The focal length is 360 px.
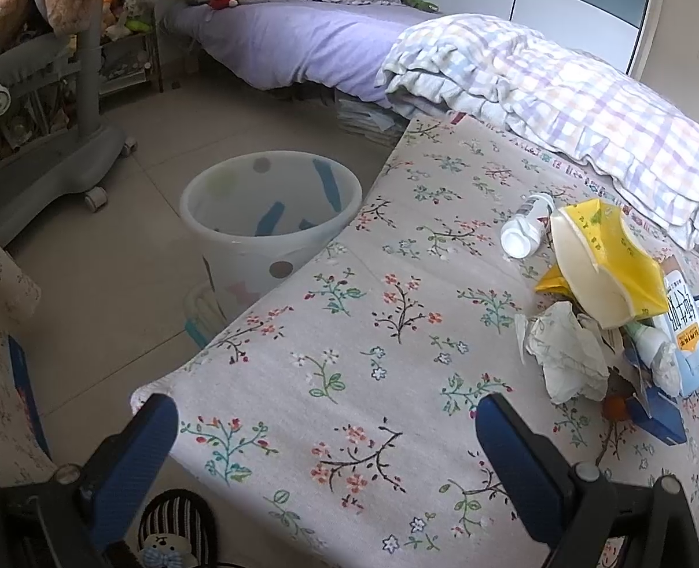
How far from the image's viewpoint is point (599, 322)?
21.3cm

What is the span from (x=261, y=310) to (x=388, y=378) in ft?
0.337

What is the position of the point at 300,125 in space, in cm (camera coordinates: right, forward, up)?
(-16.1, 111.5, 53.8)

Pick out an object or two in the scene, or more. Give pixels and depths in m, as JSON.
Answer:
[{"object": "striped slipper", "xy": [179, 542], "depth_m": 0.306}, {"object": "grey chair", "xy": [56, 164], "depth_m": 0.688}, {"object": "white dotted bin", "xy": [271, 218], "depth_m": 0.463}]

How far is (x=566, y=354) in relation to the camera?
7.88 inches

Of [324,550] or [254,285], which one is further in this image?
[254,285]

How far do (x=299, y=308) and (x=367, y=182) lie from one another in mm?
745

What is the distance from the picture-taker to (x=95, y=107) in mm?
743

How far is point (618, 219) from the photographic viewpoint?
0.700 ft

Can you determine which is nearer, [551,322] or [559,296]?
[551,322]

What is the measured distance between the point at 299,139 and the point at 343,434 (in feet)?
3.357

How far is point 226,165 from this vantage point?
1.269 feet

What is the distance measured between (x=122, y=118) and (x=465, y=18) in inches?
50.83

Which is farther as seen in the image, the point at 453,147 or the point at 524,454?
the point at 453,147

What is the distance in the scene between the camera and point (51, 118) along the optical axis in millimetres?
999

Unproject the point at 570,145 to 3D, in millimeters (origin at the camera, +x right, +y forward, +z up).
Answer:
(338, 437, 212)

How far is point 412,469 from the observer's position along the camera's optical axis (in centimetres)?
17.8

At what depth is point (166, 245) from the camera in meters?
0.688
